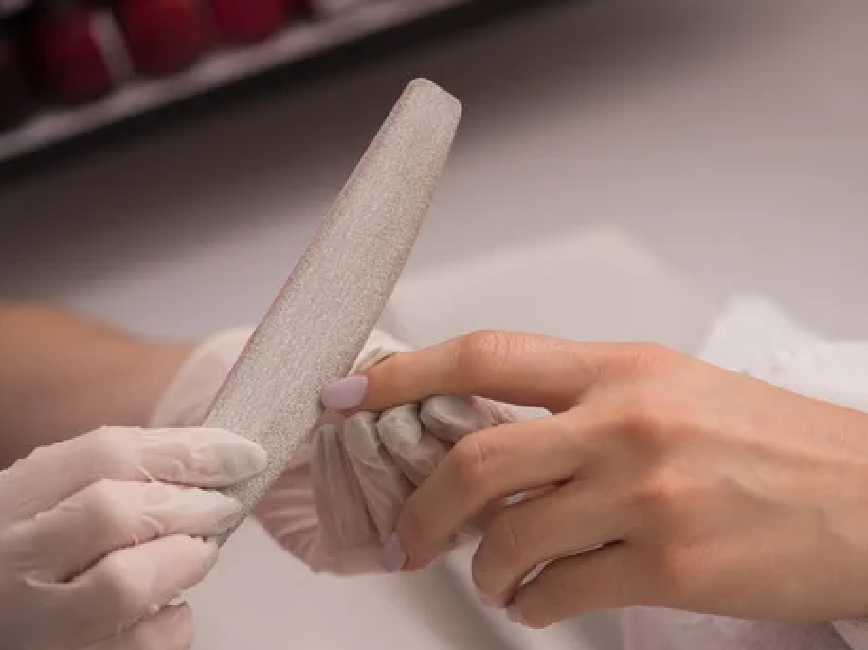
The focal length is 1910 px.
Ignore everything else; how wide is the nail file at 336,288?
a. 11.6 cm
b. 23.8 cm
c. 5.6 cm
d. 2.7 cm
d

